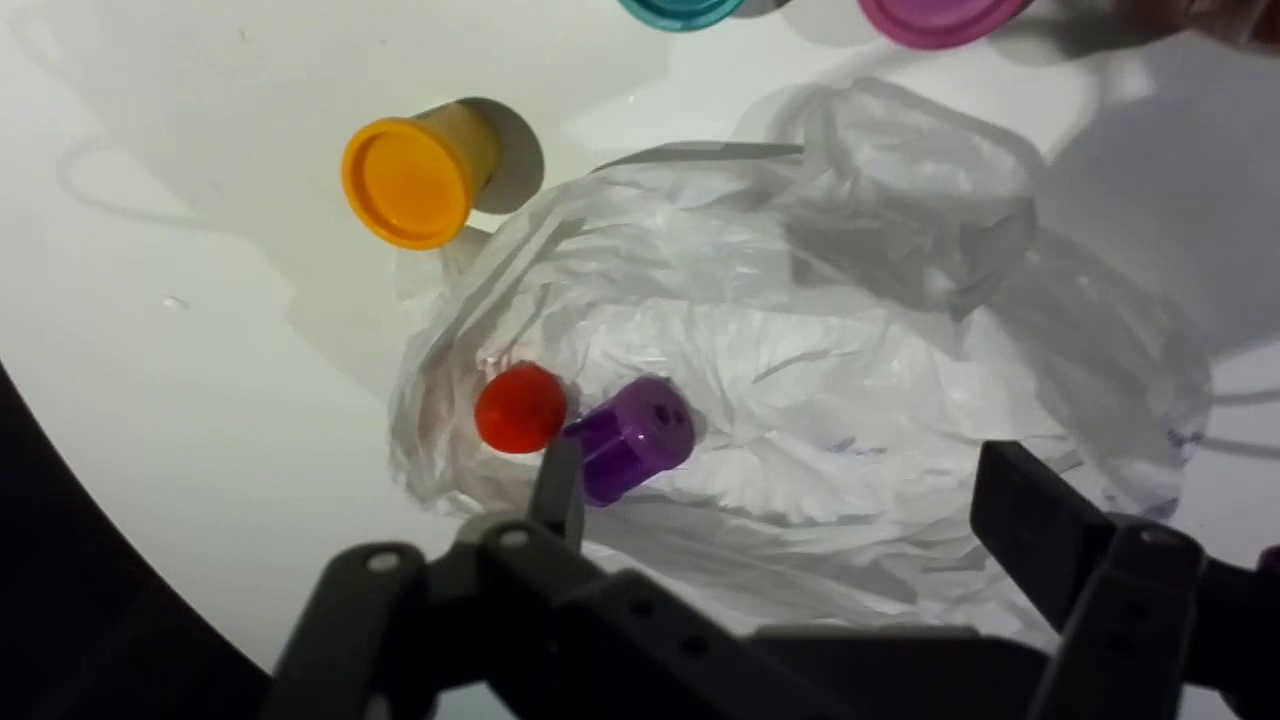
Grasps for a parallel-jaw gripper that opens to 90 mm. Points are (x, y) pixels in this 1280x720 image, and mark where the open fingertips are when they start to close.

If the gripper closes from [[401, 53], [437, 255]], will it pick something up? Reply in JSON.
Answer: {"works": true}

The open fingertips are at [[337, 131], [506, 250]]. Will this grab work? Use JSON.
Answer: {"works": false, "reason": "blocked"}

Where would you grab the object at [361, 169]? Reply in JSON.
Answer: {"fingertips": [[413, 47], [439, 258]]}

